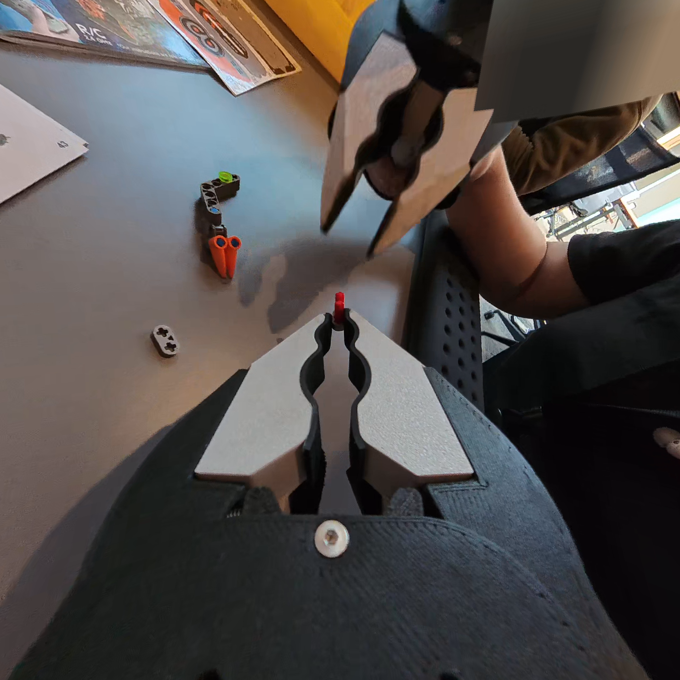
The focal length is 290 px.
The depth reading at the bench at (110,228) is 14 cm.
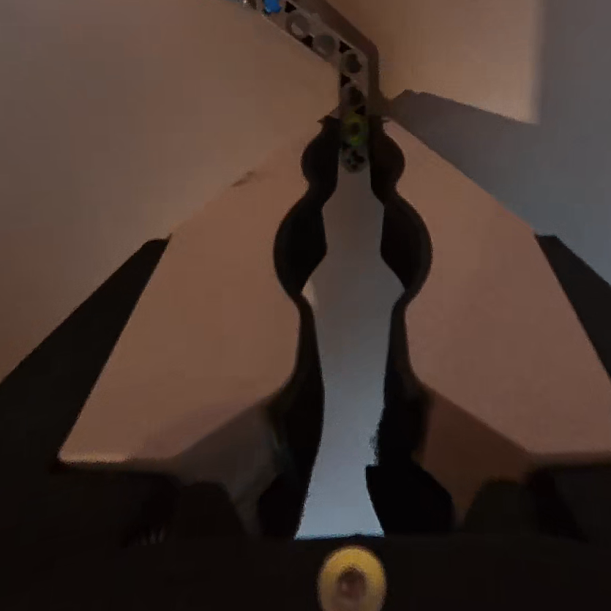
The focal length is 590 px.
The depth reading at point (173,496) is 7 cm.
